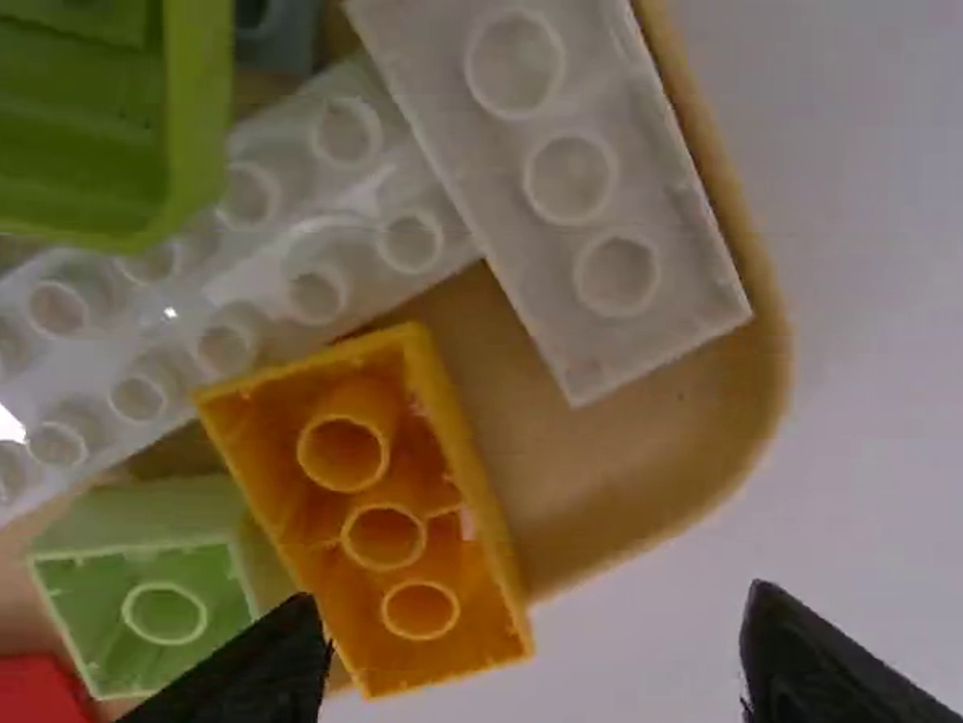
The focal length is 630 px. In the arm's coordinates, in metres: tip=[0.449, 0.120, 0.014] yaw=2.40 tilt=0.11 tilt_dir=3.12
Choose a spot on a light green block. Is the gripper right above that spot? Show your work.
Light green block: pixel (154, 599)
Going straight down, the gripper lands at: (522, 539)
Error right in the picture: about -0.062 m
Error up in the picture: about -0.003 m
Picture right, in the arm's axes = (cos(yaw), sin(yaw)) = (cos(2.40), sin(2.40)) = (-0.737, 0.675)
Picture up, in the arm's axes = (-sin(yaw), cos(yaw)) = (-0.675, -0.737)
Move = error right * picture right + error up * picture up = -0.062 * (-0.737, 0.675) + (-0.003) * (-0.675, -0.737) = (0.048, -0.040) m
Goal = tip + move = (0.449, 0.120) + (0.048, -0.040) = (0.497, 0.080) m
Length of the move = sqrt(0.048^2 + (-0.040)^2) = 0.062 m
Lined up (within 0.02 m)? 0.062 >= 0.02, so no
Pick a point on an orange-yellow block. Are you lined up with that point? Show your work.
Orange-yellow block: pixel (384, 514)
Going straight down, the gripper lands at: (522, 539)
Error right in the picture: about -0.023 m
Error up in the picture: about 0.010 m
Picture right, in the arm's axes = (cos(yaw), sin(yaw)) = (cos(2.40), sin(2.40)) = (-0.737, 0.675)
Picture up, in the arm's axes = (-sin(yaw), cos(yaw)) = (-0.675, -0.737)
Move = error right * picture right + error up * picture up = -0.023 * (-0.737, 0.675) + 0.010 * (-0.675, -0.737) = (0.010, -0.023) m
Goal = tip + move = (0.449, 0.120) + (0.010, -0.023) = (0.459, 0.097) m
Length of the move = sqrt(0.010^2 + (-0.023)^2) = 0.025 m
Lined up (within 0.02 m)? 0.025 >= 0.02, so no
